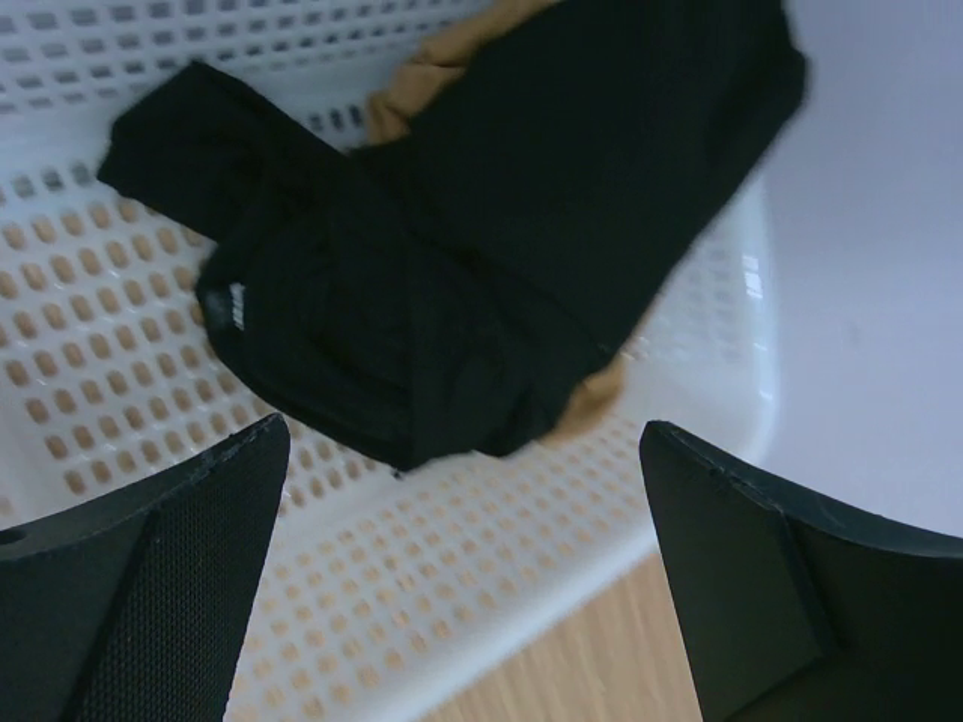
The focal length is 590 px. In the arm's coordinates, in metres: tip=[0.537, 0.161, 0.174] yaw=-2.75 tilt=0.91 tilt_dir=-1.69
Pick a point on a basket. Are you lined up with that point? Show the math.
Basket: at (402, 585)
Going straight down, the gripper lands at: (315, 377)
Offset right in the picture ≈ 0.022 m
Offset up in the picture ≈ -0.086 m
Picture right, in the arm's axes = (cos(yaw), sin(yaw)) = (cos(-2.75), sin(-2.75)) = (-0.924, -0.382)
Picture up, in the arm's axes = (-sin(yaw), cos(yaw)) = (0.382, -0.924)
Move = offset right × picture right + offset up × picture up = 0.022 × (-0.924, -0.382) + (-0.086) × (0.382, -0.924) = (-0.053, 0.071) m
Target = tip + move = (0.537, 0.161) + (-0.053, 0.071) = (0.484, 0.232) m
Distance to move = √((-0.053)² + 0.071²) = 0.089 m
Lined up (within 0.02 m)? 0.089 ≥ 0.02, so no
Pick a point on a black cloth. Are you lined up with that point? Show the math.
Black cloth: at (426, 286)
Going straight down, the gripper lands at: (315, 377)
Offset right in the picture ≈ 0.041 m
Offset up in the picture ≈ 0.038 m
Picture right, in the arm's axes = (cos(yaw), sin(yaw)) = (cos(-2.75), sin(-2.75)) = (-0.924, -0.382)
Picture up, in the arm's axes = (-sin(yaw), cos(yaw)) = (0.382, -0.924)
Move = offset right × picture right + offset up × picture up = 0.041 × (-0.924, -0.382) + 0.038 × (0.382, -0.924) = (-0.023, -0.051) m
Target = tip + move = (0.537, 0.161) + (-0.023, -0.051) = (0.514, 0.110) m
Distance to move = √((-0.023)² + (-0.051)²) = 0.056 m
Lined up (within 0.02 m)? 0.056 ≥ 0.02, so no
